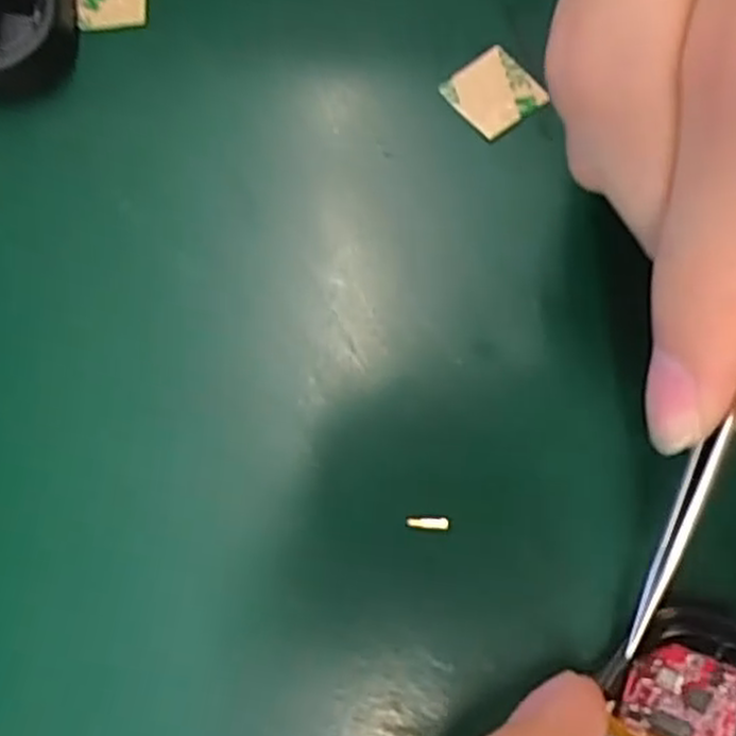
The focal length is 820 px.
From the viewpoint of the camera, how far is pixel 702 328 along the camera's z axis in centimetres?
10.1

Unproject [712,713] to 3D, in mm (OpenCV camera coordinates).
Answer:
(47, 47, 110)

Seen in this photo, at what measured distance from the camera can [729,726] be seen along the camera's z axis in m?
0.108

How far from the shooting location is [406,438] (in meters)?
0.245

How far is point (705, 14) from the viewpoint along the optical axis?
0.296 ft

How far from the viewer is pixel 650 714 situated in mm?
113

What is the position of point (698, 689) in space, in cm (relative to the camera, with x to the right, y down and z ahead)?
(4.6, 4.5, 11.3)

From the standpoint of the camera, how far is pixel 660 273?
0.347ft

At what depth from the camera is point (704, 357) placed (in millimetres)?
102

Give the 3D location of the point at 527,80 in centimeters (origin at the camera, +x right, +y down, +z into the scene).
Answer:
(3.0, -5.5, 15.4)

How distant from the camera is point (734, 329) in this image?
0.099 metres

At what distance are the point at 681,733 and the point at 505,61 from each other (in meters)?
0.119

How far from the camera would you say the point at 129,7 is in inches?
6.45
